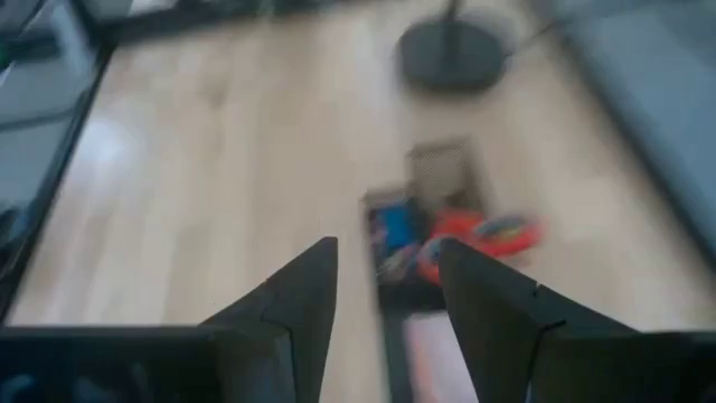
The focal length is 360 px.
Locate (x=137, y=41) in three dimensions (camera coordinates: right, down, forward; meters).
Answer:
(-0.405, -0.291, 0.673)

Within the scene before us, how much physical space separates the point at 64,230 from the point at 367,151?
40.0cm

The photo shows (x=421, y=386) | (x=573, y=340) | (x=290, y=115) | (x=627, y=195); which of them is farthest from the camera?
(x=290, y=115)

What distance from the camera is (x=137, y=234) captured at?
1.454 ft

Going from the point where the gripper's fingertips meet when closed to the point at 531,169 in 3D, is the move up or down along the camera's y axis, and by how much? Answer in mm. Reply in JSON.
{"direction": "up", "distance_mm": 50}

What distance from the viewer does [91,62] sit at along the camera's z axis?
0.648 m

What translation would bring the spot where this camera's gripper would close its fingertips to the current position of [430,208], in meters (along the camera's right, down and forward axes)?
(0.068, -0.008, 0.278)

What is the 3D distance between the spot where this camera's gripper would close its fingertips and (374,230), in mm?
277

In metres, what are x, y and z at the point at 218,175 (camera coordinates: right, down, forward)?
(-0.176, -0.031, 0.470)

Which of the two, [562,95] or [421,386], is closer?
[421,386]

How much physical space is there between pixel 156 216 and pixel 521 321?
47.5 centimetres

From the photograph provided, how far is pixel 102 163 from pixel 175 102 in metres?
0.136

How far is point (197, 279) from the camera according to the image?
1.305ft

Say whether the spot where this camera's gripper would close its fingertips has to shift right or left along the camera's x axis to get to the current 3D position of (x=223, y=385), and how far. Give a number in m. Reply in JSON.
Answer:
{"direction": "left", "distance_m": 0.024}

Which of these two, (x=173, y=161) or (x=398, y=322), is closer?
(x=398, y=322)

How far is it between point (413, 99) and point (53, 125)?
1.881 ft

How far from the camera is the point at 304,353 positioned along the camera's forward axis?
0.067 m

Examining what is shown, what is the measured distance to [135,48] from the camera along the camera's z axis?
0.662 m

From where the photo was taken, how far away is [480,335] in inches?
3.36

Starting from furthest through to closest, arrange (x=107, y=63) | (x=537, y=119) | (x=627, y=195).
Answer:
(x=107, y=63), (x=537, y=119), (x=627, y=195)

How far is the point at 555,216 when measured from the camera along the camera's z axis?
0.360 m

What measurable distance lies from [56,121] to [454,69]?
62.4cm

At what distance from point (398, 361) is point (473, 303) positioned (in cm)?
24.7

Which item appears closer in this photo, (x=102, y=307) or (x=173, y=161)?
(x=102, y=307)

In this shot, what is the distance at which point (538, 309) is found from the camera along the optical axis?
0.212ft

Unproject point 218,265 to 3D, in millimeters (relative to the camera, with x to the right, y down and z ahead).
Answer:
(-150, 73, 402)

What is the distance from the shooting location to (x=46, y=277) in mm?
432
